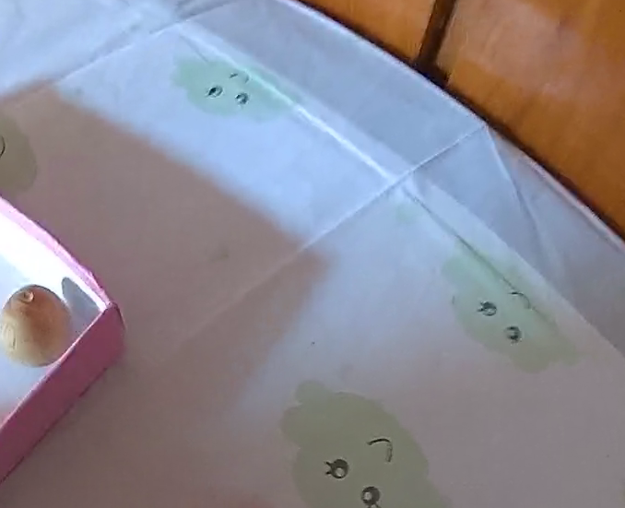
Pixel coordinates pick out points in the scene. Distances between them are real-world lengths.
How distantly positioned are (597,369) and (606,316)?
30 mm

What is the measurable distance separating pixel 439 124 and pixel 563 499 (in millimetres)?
188

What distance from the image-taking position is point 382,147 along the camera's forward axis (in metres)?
0.268

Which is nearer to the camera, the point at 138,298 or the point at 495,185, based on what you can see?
the point at 138,298

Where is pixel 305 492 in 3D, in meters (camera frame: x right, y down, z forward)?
(-0.001, 0.077, 0.173)

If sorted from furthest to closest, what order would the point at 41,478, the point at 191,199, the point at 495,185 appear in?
the point at 495,185 → the point at 191,199 → the point at 41,478

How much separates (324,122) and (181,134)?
2.68 inches

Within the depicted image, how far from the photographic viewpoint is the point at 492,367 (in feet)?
0.695

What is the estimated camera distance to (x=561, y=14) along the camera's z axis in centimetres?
25.3

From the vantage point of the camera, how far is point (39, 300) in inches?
6.61

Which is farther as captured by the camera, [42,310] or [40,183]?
[40,183]

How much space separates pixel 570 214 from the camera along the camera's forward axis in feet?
0.887

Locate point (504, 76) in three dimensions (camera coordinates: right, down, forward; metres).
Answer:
(0.109, -0.105, 0.300)

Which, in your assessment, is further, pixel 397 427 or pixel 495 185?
pixel 495 185

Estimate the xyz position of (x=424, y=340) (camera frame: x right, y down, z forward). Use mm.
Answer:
(43, 32, 213)

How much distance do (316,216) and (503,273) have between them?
84 millimetres

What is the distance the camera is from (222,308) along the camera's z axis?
0.676ft

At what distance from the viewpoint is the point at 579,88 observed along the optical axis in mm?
268

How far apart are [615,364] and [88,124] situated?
26.3 cm

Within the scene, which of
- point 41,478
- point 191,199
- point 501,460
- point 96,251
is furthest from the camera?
point 191,199

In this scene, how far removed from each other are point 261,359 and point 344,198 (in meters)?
0.084

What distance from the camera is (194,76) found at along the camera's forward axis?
0.279 m

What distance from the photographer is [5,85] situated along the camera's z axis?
10.37 inches
